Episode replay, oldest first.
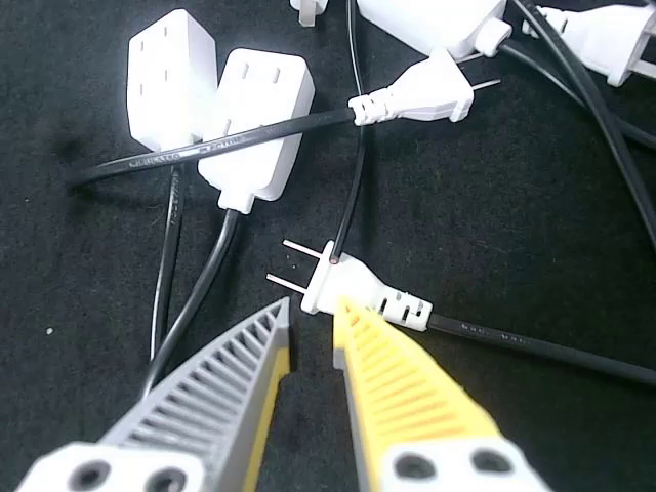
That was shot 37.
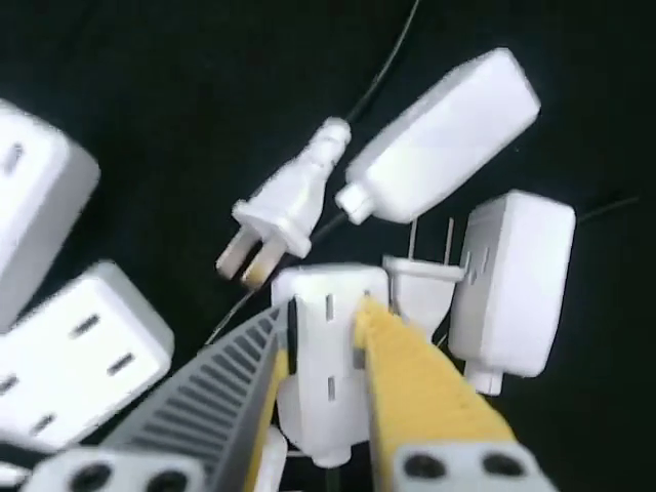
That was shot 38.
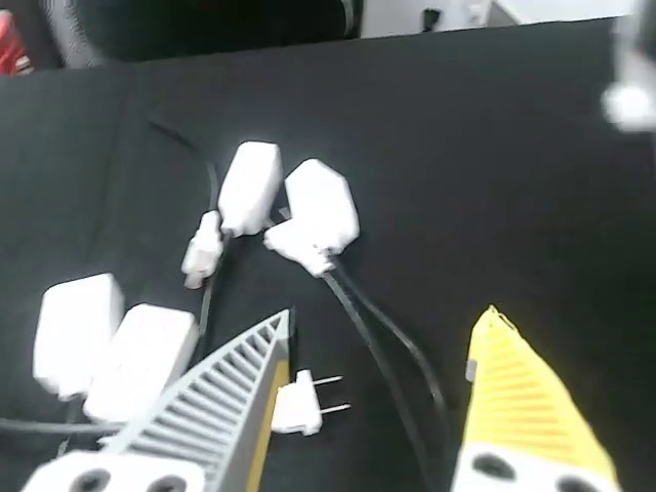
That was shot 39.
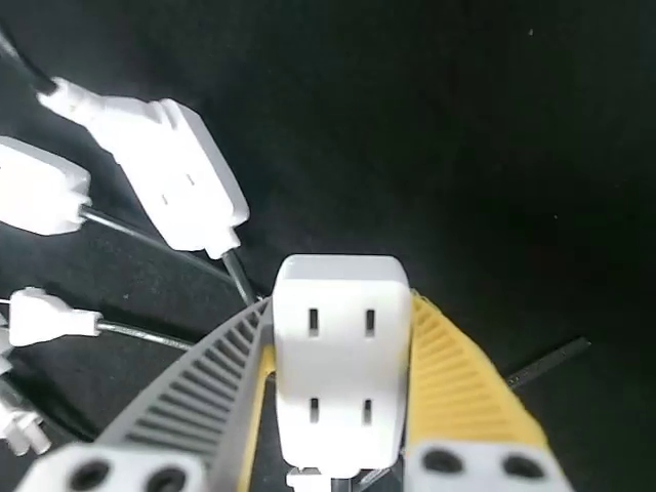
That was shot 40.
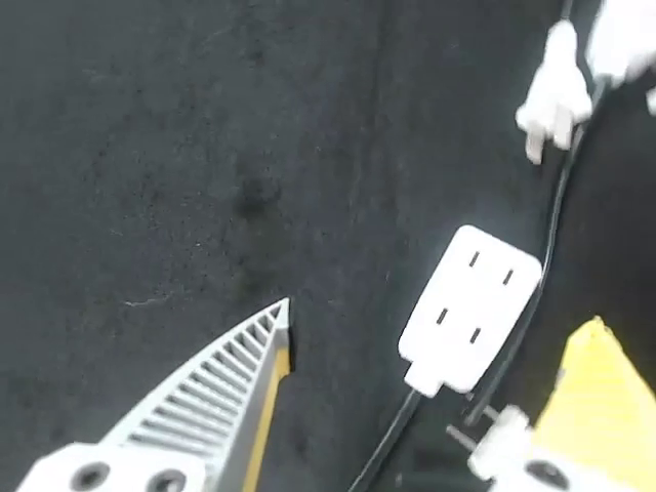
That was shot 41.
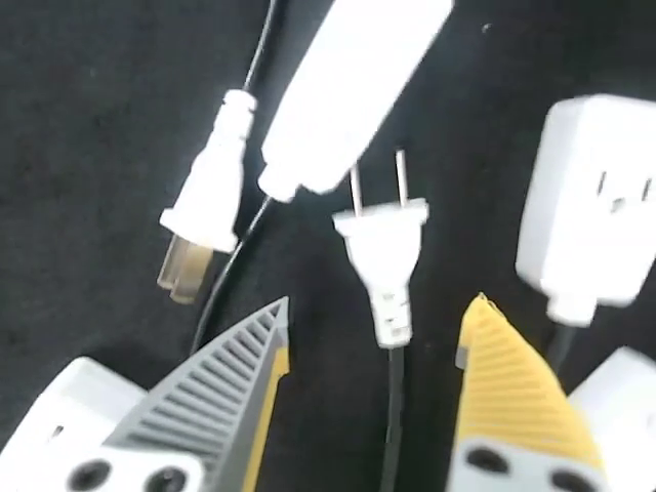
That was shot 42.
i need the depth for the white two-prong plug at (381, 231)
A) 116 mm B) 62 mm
A) 116 mm

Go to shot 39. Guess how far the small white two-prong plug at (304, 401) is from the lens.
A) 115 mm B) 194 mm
B) 194 mm

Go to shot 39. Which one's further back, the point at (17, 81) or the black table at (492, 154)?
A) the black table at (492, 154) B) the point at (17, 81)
B) the point at (17, 81)

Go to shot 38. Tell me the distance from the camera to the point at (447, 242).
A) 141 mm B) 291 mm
A) 141 mm

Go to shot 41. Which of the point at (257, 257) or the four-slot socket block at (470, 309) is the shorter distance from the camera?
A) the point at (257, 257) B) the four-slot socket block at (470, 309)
B) the four-slot socket block at (470, 309)

